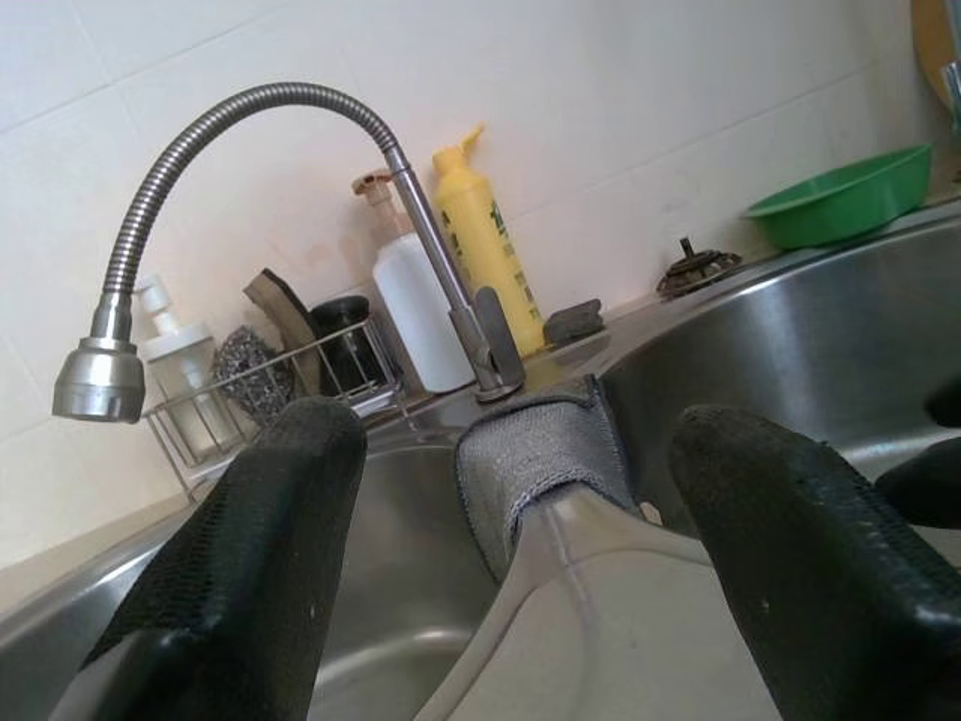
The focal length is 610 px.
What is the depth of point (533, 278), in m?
0.564
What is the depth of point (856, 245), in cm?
45.9
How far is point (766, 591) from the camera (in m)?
0.077
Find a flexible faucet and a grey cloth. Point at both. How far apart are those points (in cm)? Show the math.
Flexible faucet: at (98, 386), depth ≈ 29.8 cm
Grey cloth: at (551, 439), depth ≈ 33.5 cm
Difference across the image ≈ 22.8 cm
Depth difference = 33.5 − 29.8 = 3.7 cm
Distance = √(difference across the image² + depth difference²) = √(22.8² + 3.7²) = 23.1 cm
